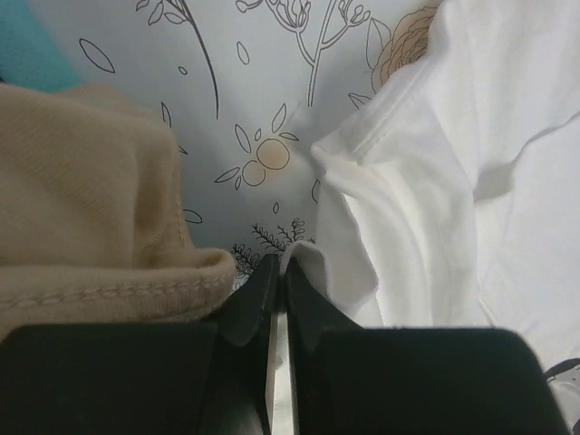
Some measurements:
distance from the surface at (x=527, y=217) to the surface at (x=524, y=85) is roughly 71 millimetres
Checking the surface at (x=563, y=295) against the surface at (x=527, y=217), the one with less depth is the surface at (x=527, y=217).
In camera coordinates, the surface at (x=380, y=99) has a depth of 120 millimetres.
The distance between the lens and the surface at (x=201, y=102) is 115 millimetres.
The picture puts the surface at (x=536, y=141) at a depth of 157 millimetres.
